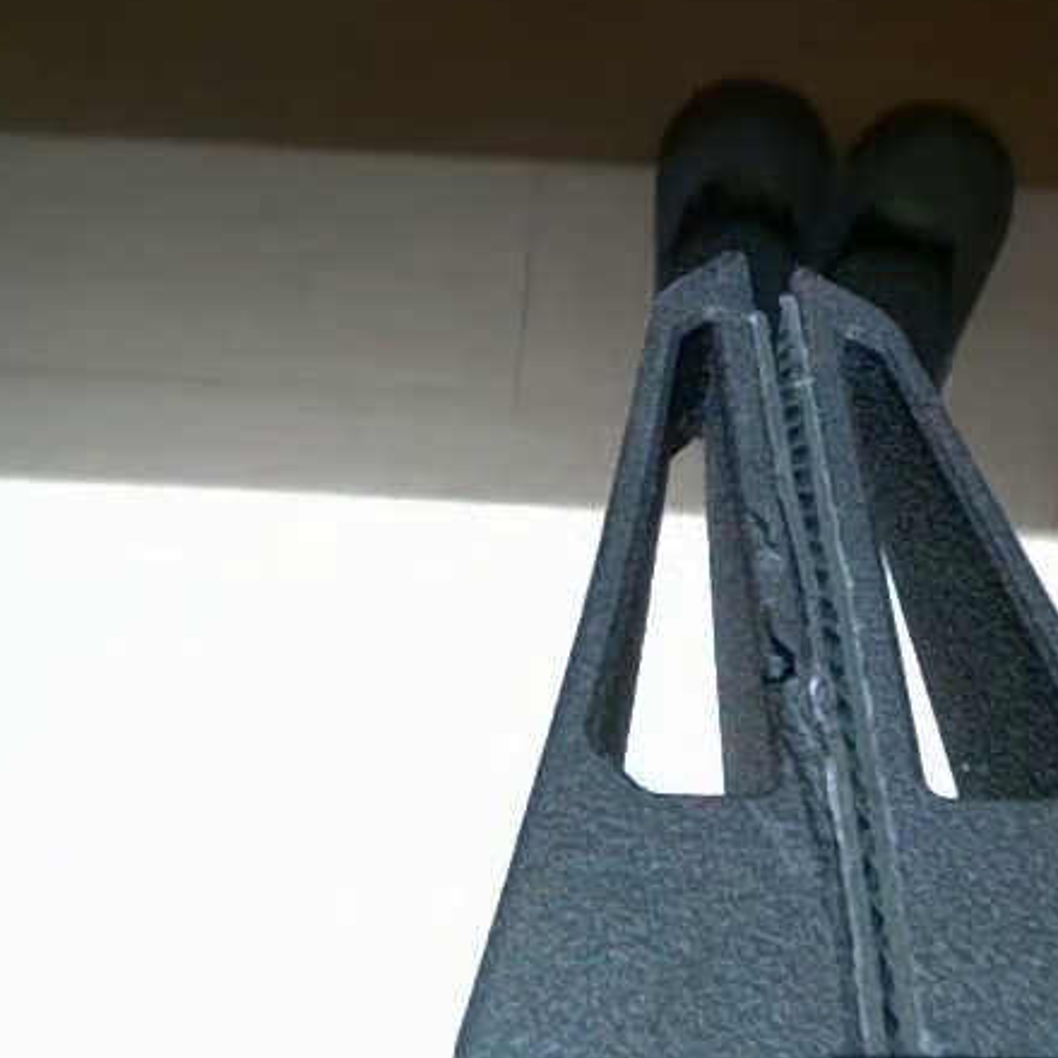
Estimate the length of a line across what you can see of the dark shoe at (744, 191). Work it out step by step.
Real size ≈ 10.3 cm
Endpoints: (657, 173), (820, 207)
Size in the image = √((820 - 657)² + (207 - 173)²) = 167 px
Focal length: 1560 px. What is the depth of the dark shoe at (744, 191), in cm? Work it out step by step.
Distance from the camera = focal length × real size / size in the image = 1560 × 10.3 / 167 = 96.2 cm
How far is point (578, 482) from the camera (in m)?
0.854
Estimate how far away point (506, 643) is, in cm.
79.3
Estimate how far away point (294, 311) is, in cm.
91.6
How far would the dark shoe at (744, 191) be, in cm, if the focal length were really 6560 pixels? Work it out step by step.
Distance from the camera = focal length × real size / size in the image = 6560 × 10.3 / 167 = 404.6 cm
